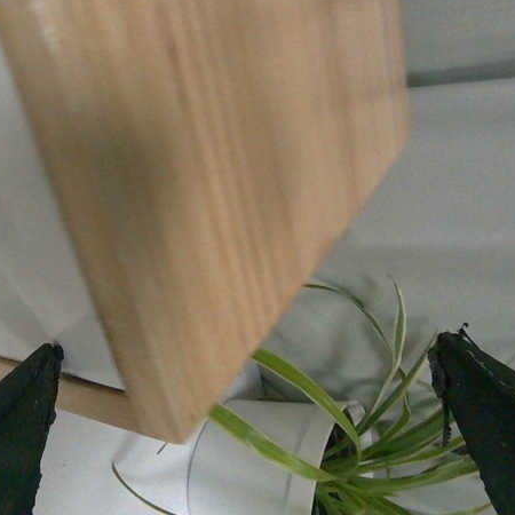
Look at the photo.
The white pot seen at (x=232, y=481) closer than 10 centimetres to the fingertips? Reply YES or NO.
NO
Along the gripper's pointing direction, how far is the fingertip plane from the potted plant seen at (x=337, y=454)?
about 7.1 inches
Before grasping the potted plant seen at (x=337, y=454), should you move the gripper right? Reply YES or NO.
YES
